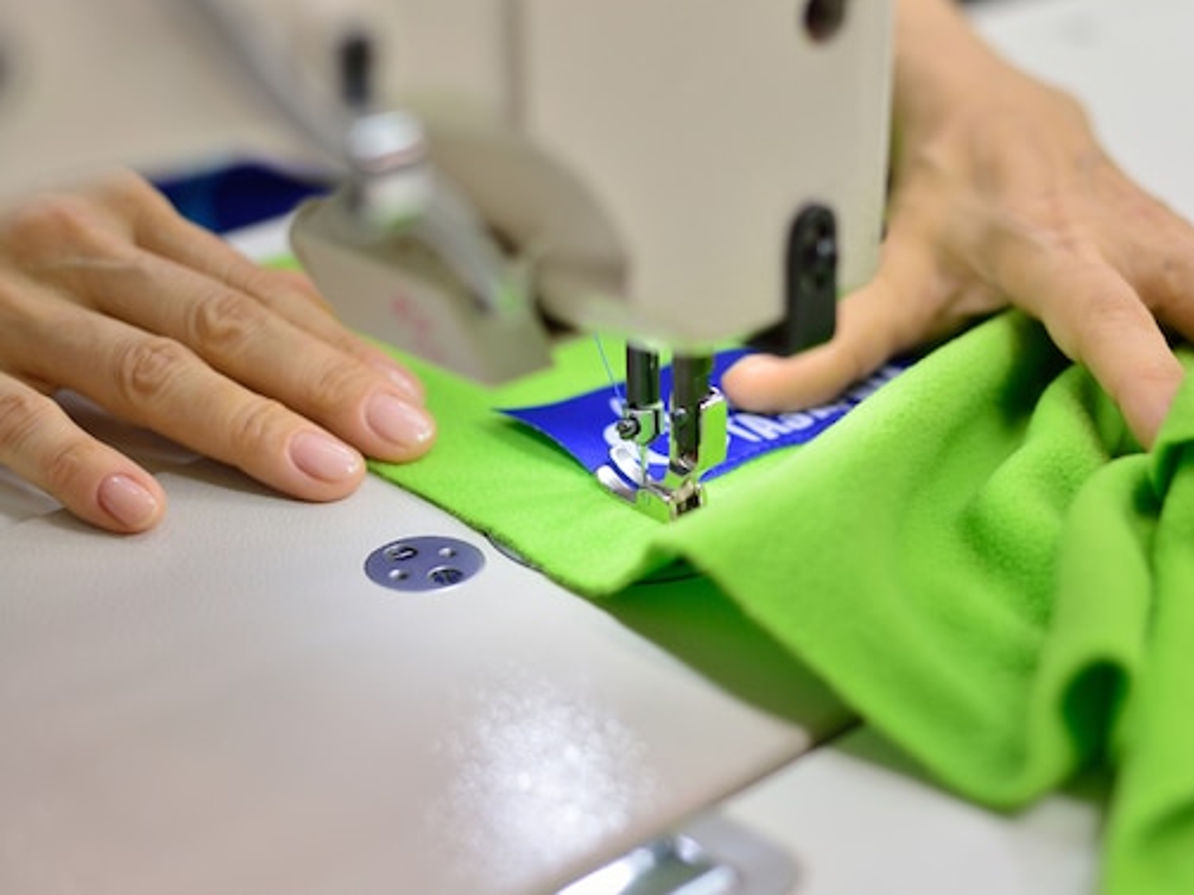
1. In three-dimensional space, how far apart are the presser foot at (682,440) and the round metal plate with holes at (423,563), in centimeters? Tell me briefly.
I get 5.8 centimetres.
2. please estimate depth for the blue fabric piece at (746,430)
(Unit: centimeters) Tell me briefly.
Somewhere near 60.8 centimetres.
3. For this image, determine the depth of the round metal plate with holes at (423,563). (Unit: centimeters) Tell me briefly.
56.6 centimetres.
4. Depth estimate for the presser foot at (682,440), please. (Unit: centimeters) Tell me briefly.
Depth: 56.3 centimetres.
